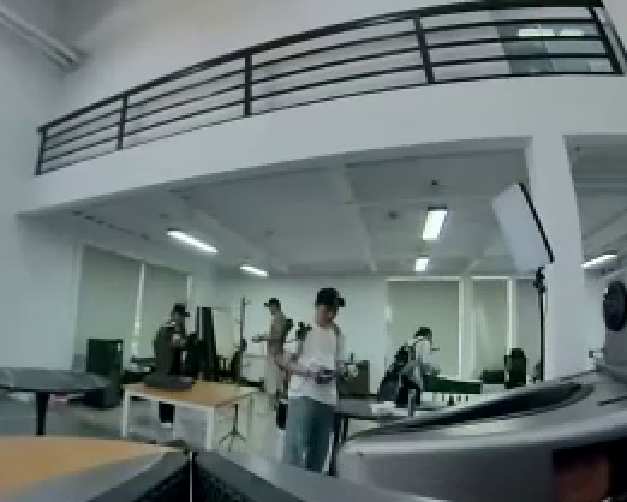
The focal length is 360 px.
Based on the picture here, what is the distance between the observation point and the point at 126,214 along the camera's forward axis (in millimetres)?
4189

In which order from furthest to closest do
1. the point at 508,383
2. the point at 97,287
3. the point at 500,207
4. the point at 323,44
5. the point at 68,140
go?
1. the point at 508,383
2. the point at 97,287
3. the point at 68,140
4. the point at 323,44
5. the point at 500,207

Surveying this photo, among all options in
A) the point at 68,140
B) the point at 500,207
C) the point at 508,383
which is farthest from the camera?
the point at 508,383

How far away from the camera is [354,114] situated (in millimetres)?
2476

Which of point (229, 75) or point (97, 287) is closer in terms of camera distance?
point (229, 75)

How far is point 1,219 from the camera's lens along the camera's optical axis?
3.027 metres

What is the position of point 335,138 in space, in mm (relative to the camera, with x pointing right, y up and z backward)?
(162, 752, -2480)

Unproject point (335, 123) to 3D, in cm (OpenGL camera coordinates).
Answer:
(16.9, 85.8, -249.8)

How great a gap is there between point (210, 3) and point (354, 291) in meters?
4.520

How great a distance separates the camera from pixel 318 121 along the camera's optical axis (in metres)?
2.535

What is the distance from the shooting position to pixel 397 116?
7.893ft

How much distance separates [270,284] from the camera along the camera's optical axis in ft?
19.220

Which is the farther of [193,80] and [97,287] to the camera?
[97,287]

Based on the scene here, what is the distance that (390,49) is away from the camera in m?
2.735

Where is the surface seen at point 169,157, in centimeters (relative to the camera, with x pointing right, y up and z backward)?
(-114.8, 80.0, -280.6)

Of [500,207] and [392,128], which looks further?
[392,128]

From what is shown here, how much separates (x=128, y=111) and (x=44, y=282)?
7.623 feet

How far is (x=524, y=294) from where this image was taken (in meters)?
5.840

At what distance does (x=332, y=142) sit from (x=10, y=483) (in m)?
2.446

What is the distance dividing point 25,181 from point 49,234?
2.415 feet

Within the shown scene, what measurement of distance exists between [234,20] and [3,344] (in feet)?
13.854

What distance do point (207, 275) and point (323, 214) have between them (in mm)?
2538

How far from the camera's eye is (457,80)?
2.503 metres
